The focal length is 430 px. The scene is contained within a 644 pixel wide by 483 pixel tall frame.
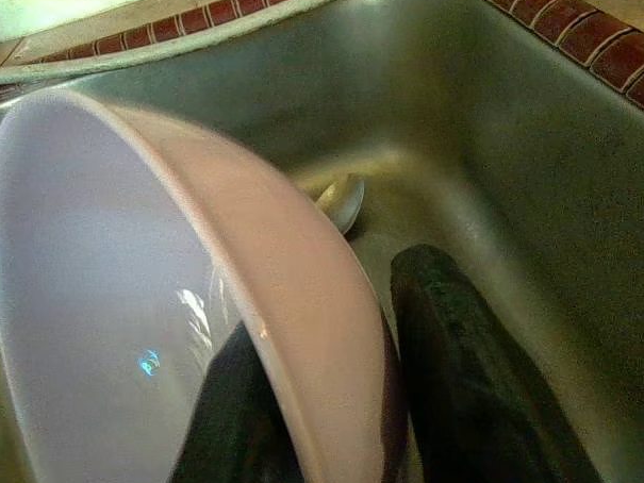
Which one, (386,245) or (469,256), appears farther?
(386,245)

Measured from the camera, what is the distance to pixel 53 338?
155 millimetres

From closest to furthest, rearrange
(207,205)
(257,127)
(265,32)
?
(207,205) → (265,32) → (257,127)

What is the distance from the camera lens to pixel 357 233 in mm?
330

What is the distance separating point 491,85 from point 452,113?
1.76 inches

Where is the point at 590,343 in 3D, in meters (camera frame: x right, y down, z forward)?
(0.124, 0.047, 0.196)

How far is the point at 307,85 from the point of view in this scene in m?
0.29

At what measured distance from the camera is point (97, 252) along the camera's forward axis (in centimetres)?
14.8

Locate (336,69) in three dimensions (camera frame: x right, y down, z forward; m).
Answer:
(0.010, -0.117, 0.288)

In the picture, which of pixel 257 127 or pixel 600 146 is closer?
pixel 600 146

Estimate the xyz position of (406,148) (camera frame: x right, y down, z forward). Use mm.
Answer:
(64, -70, 321)

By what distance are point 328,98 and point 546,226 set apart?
0.17 meters

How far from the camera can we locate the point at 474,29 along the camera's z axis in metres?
0.23

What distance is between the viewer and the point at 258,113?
0.996 ft

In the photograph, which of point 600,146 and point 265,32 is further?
point 265,32

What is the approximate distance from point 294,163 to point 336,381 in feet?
0.96

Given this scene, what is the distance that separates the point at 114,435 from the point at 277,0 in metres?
0.26

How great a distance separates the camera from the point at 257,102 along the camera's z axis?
0.30m

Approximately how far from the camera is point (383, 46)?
0.27 meters

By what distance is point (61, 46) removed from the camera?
0.29 m

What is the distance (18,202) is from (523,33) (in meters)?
0.21

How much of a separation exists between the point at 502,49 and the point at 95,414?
24.3 centimetres

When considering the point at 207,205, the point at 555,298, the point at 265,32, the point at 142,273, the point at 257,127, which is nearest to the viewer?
the point at 207,205
